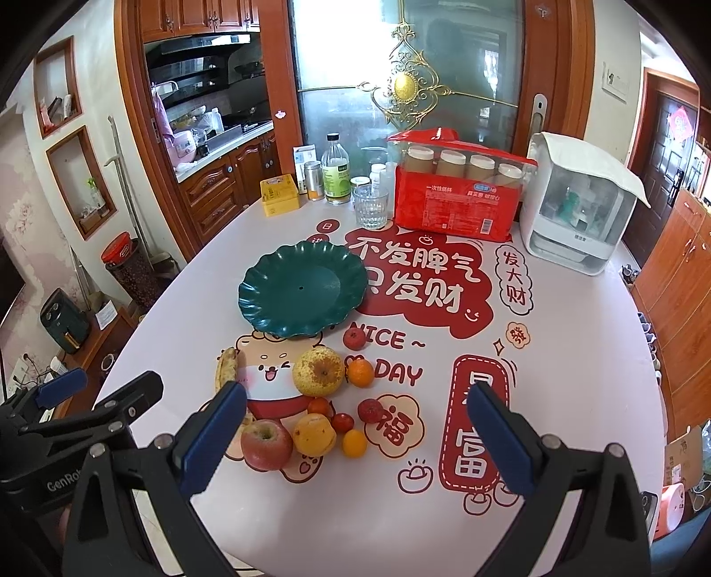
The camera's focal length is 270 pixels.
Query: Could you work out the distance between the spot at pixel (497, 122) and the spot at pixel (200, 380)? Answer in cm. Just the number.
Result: 87.0
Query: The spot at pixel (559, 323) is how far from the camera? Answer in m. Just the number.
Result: 0.425
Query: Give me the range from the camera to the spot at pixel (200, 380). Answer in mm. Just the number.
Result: 386
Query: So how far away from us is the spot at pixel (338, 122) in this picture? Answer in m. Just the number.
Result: 0.653
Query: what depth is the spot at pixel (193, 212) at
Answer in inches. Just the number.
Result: 50.0
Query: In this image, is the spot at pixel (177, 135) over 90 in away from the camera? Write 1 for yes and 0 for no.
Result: 0
